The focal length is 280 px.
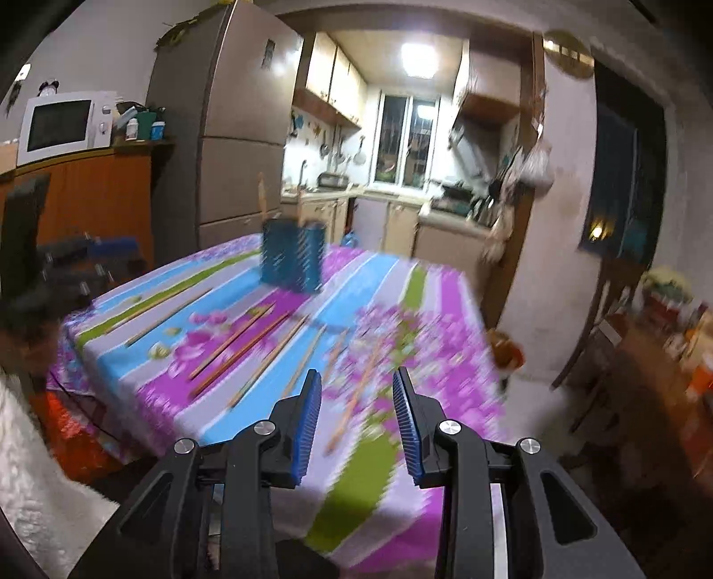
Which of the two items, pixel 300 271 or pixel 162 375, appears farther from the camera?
pixel 300 271

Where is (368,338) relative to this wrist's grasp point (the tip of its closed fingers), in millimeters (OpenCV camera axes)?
(20, 18, 295)

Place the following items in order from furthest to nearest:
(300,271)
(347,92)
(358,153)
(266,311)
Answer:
1. (358,153)
2. (347,92)
3. (300,271)
4. (266,311)

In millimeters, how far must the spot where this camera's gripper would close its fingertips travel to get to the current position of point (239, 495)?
85

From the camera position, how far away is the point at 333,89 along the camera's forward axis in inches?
76.53

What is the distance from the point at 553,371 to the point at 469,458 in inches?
76.72

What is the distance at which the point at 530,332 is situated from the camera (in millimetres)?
1401

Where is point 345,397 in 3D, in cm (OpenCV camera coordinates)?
(-1.2, 10.9, 30.5)

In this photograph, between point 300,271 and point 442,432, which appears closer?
point 442,432

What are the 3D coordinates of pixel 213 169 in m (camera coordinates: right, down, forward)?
(-0.556, -0.527, 0.878)

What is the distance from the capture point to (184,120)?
0.772m

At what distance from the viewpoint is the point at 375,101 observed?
9.481 feet

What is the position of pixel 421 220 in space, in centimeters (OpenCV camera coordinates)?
(40.9, -51.5, 161.2)

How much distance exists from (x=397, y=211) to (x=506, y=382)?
2.247 m

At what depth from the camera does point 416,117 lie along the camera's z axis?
2.958 meters

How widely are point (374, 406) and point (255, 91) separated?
1290 millimetres

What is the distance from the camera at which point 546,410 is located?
4.089ft

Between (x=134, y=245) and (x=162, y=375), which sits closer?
(x=134, y=245)

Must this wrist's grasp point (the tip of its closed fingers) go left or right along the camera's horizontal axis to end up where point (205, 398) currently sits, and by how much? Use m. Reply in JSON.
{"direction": "left", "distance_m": 0.171}

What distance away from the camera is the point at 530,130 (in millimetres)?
1025

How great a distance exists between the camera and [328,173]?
3.044 meters

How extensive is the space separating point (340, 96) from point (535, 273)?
2365mm

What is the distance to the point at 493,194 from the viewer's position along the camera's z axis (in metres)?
1.315

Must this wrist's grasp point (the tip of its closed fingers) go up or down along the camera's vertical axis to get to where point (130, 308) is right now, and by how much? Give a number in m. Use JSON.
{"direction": "up", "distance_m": 0.027}

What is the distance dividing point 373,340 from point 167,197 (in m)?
1.123

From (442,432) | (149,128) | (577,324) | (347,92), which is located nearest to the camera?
(442,432)

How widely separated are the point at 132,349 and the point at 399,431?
38.6 centimetres
